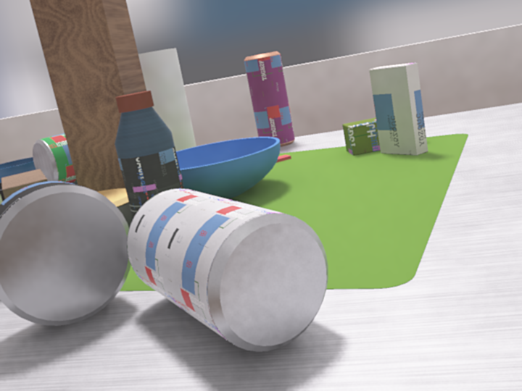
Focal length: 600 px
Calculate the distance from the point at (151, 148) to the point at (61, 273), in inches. Approximately 6.5 inches
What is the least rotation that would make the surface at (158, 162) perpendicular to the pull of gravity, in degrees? Approximately 90°
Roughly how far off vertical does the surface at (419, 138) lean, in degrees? Approximately 0°
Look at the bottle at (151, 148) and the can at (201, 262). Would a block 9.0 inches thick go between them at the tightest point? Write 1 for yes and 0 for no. 0
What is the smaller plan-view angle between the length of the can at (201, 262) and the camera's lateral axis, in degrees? Approximately 59°
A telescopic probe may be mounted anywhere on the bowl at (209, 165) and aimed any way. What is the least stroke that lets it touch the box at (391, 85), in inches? Approximately 4.8 inches
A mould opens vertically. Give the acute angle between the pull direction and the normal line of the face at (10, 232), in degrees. Approximately 90°
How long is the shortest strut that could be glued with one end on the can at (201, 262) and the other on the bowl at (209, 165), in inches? Approximately 6.5 inches
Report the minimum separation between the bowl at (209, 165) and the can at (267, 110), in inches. Approximately 6.9 inches
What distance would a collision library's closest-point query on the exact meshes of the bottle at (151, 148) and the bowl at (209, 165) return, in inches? Approximately 0.7 inches
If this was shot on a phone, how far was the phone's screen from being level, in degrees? Approximately 77°
